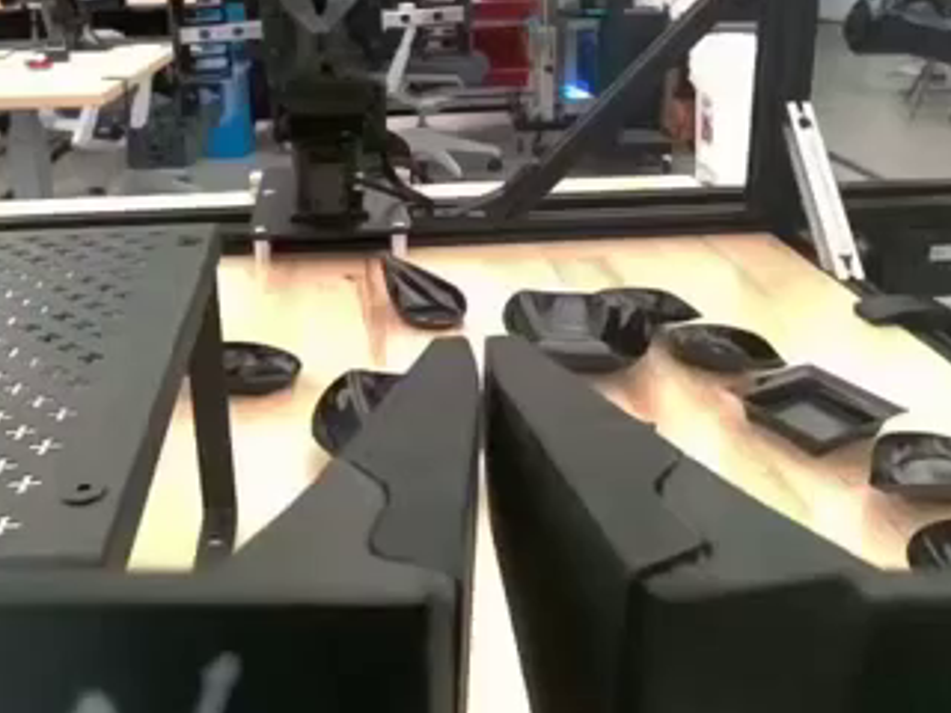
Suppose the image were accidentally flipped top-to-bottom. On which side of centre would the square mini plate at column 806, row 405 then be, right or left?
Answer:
right
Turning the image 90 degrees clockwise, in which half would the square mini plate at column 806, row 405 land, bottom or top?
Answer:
bottom
